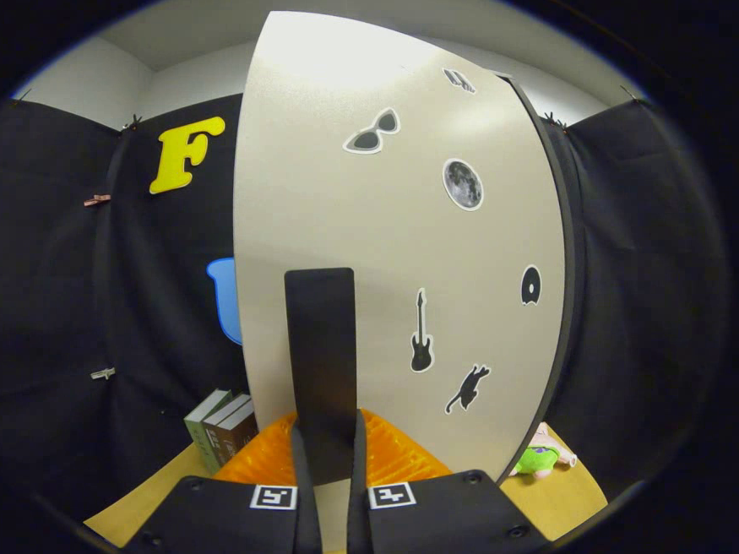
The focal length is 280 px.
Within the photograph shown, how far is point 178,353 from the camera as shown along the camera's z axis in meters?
0.573

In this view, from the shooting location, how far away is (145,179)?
0.566m

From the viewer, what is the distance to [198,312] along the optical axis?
60.3 centimetres

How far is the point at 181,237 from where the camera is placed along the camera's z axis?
0.591m

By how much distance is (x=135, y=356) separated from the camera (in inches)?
21.69

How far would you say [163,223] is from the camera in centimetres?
58.3

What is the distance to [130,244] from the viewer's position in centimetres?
55.6

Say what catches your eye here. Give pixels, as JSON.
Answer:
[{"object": "cabinet door", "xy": [377, 236]}, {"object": "guitar", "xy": [419, 339]}, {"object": "moon disc", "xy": [463, 184]}, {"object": "leaping cat", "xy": [469, 388]}, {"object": "table", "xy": [563, 498]}]

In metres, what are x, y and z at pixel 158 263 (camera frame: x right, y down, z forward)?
(-0.559, -0.057, 0.586)

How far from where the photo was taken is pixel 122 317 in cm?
55.6
